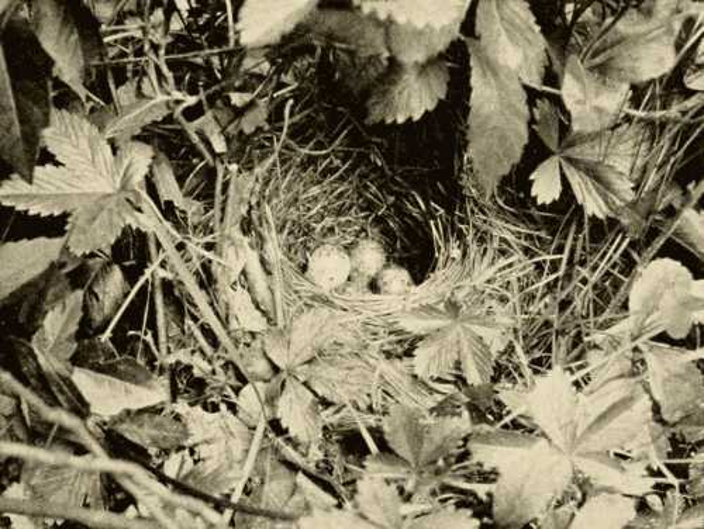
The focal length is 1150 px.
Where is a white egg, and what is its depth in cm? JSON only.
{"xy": [368, 258], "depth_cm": 56.3}
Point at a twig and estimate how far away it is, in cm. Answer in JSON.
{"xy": [158, 300], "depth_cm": 44.7}
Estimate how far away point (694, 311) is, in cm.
44.3
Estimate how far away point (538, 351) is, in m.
0.470
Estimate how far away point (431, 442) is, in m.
0.416
